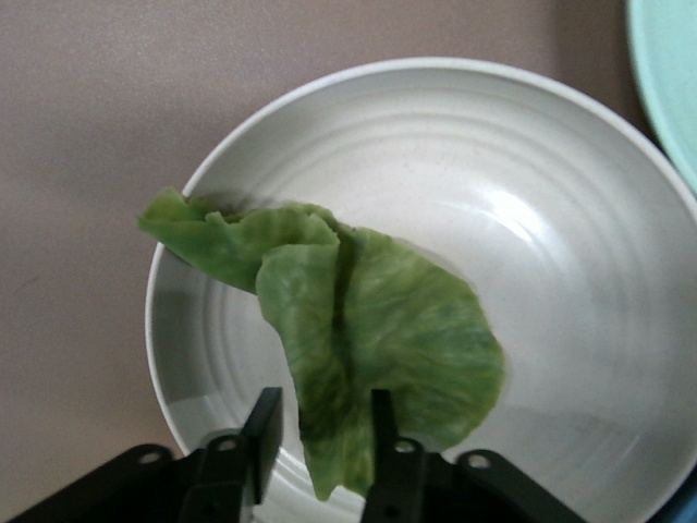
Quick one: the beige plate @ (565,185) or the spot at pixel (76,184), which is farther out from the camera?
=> the spot at pixel (76,184)
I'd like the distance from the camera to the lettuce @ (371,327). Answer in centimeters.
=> 15.1 centimeters
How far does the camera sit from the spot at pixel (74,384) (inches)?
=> 7.9 inches
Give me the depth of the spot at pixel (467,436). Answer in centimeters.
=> 16.3 centimeters
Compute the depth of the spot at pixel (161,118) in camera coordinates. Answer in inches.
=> 6.5 inches
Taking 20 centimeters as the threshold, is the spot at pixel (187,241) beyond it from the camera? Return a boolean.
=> false
